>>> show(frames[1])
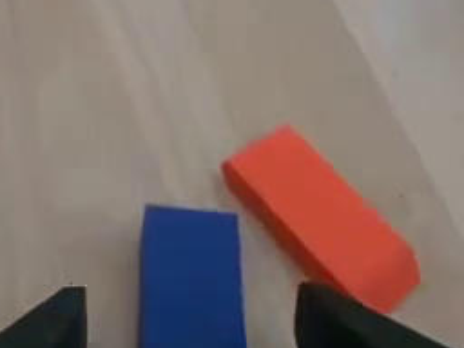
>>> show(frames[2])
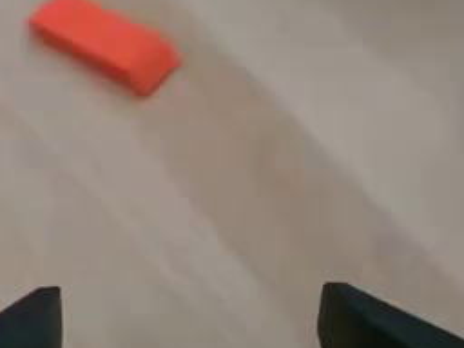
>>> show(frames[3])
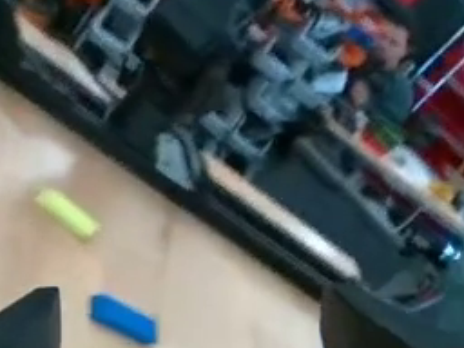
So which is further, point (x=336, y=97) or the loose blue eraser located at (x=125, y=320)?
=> That would be point (x=336, y=97).
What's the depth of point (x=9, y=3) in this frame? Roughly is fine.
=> The depth is 49 cm.
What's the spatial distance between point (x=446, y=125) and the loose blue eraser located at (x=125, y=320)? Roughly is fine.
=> My estimate is 410 cm.
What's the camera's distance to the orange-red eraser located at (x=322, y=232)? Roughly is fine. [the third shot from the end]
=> Depth: 13 cm.
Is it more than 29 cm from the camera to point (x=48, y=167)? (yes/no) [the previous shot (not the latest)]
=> no
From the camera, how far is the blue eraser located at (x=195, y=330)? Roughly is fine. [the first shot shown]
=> Close to 11 cm.
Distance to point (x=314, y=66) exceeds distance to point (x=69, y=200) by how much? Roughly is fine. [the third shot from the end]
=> About 4 cm.
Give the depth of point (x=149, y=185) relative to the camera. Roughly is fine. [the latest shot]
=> Approximately 57 cm.
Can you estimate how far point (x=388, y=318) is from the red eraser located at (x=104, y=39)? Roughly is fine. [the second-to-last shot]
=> The distance is about 13 cm.
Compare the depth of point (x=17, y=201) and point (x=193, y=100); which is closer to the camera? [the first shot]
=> It looks like point (x=17, y=201) is nearer.
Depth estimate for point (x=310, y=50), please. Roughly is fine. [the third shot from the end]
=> Its depth is about 17 cm.
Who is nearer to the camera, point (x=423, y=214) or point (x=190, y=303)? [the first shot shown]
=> I'd say point (x=190, y=303).
